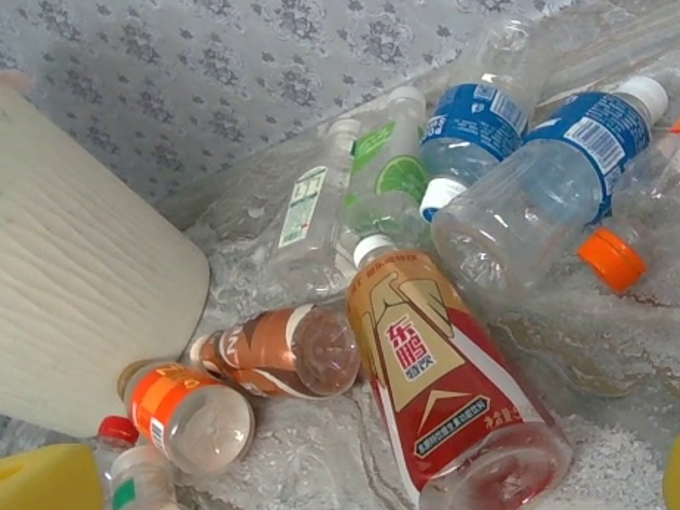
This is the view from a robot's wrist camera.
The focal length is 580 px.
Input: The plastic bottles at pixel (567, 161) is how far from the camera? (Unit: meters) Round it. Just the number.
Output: 0.28
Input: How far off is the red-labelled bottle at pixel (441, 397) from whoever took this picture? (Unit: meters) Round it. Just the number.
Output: 0.25
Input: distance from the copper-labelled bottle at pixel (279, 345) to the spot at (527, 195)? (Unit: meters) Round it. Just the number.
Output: 0.16
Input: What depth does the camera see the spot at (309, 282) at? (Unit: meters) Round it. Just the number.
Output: 0.42
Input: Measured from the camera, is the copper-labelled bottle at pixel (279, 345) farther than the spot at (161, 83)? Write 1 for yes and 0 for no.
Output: 0
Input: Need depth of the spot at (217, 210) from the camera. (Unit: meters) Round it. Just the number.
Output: 0.66
